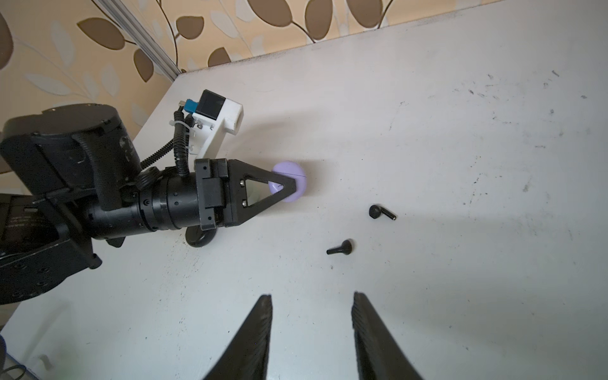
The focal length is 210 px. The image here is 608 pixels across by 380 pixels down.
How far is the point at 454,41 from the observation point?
38.2 cm

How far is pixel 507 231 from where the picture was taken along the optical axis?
0.224 m

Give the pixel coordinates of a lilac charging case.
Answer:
(300, 188)

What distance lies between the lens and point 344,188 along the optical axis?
0.309 meters

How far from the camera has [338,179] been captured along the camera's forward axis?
0.319 meters

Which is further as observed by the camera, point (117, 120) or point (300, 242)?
point (300, 242)

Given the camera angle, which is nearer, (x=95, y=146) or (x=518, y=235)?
(x=95, y=146)

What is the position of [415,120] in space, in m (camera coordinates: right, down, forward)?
(0.159, -0.090, 0.326)

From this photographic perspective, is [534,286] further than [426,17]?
No

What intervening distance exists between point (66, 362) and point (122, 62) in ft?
2.221

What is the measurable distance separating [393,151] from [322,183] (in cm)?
11.2

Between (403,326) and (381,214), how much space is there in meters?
0.114

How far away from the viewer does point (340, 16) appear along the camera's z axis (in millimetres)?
498

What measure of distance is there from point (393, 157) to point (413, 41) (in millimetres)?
262

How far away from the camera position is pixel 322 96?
0.424m

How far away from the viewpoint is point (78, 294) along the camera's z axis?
378mm

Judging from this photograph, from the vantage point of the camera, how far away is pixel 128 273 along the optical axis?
36.4 cm

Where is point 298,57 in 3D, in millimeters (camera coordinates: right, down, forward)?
(-33, -291, 524)
